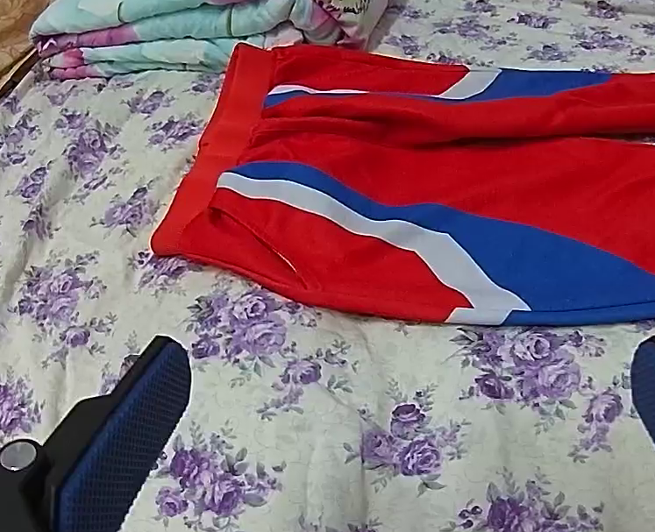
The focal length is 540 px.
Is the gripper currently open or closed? It is open.
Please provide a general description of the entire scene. A pair of red pants with blue and white side panels lies on a pale sheet patterned with purple flowers. A folded, light turquoise and pink textile rests near the upper left. Parts of a dark gripper with blue textured pads are visible at the lower left and right edges.
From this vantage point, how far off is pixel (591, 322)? 27.8 cm
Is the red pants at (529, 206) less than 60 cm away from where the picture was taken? yes
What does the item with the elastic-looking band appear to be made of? It appears to be made of a soft, woven or knitted fabric.
